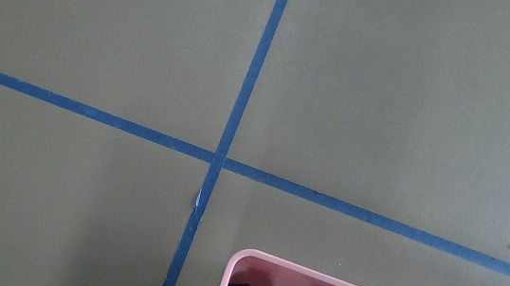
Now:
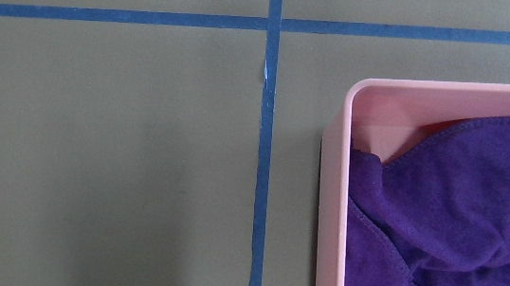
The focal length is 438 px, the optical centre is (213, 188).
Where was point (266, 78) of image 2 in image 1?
[197, 205]
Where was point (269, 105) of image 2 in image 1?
[192, 230]
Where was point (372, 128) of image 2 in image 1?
[278, 279]
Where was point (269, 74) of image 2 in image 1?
[200, 203]
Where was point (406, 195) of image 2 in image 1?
out of view
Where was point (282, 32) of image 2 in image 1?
[223, 169]
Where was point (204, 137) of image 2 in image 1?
[123, 241]
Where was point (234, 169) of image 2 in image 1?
[141, 279]
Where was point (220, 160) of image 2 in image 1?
[131, 266]
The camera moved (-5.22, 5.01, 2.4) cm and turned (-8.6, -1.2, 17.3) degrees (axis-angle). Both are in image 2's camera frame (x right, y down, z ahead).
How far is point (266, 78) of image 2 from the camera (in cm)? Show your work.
Same point in image 1: (197, 205)
Lens distortion: small
With the camera's turn undone = (197, 205) rotated by (8.6, 1.2, -17.3) degrees = (202, 143)
Shift in y = 143 − 78 = 65 px
Pixels from centre = 143 − 188 = -45 px
Depth = (focal length × move down − pixels from centre × move ahead) / shift = (438 × 5.01 − (-45) × 2.4) / 65 = (2194.38 − (-108)) / 65 = 2302.38 / 65 = 35.4 cm
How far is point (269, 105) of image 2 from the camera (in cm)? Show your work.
Same point in image 1: (192, 230)
Lens distortion: small
With the camera's turn undone = (192, 230) rotated by (8.6, 1.2, -17.3) degrees = (205, 168)
Shift in x = 205 − 269 = -64 px
Pixels from centre = 205 − 213 = -8 px
Depth = (focal length × move right − pixels from centre × move ahead) / shift = (438 × (-5.22) − (-8) × 2.4) / (-64) = (-2286.36 − (-19.2)) / (-64) = -2267.16 / (-64) = 35.4 cm
